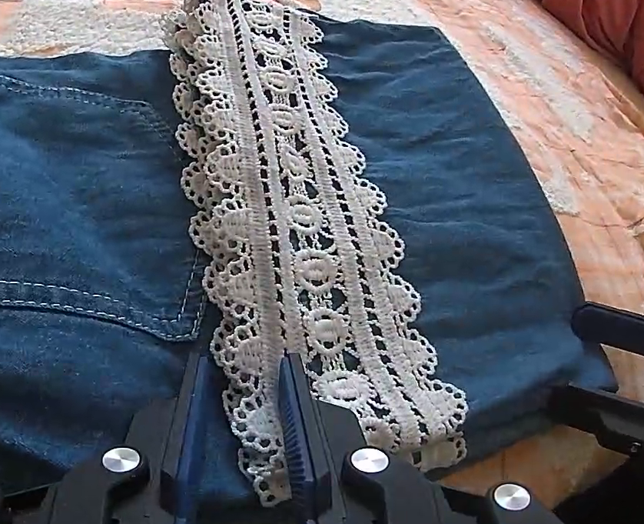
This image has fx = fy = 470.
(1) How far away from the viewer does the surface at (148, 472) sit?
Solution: approx. 72 mm
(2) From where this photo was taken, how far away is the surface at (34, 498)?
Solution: approx. 64 mm
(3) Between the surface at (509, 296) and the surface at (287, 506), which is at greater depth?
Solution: the surface at (509, 296)
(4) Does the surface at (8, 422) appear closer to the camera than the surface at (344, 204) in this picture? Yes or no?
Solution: yes
